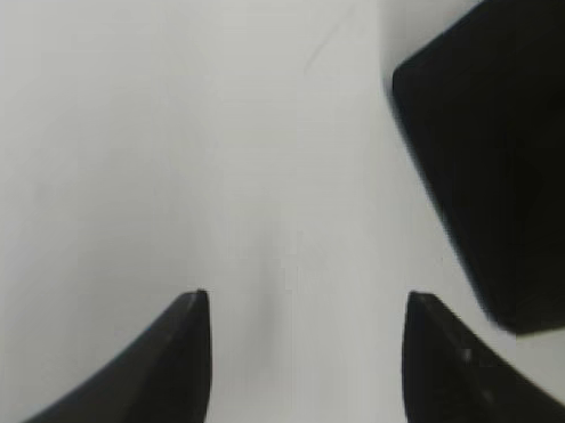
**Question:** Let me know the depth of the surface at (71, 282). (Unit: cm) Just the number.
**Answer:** 25.8

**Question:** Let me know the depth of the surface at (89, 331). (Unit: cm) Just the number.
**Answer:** 25.4

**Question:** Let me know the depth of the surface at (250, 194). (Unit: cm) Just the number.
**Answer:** 27.7

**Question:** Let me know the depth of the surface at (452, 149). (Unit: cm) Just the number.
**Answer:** 25.3

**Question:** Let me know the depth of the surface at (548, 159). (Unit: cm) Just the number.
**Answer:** 21.0

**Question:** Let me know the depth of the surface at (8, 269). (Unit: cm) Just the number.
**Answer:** 25.6

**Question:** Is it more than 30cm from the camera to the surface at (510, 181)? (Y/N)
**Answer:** N.

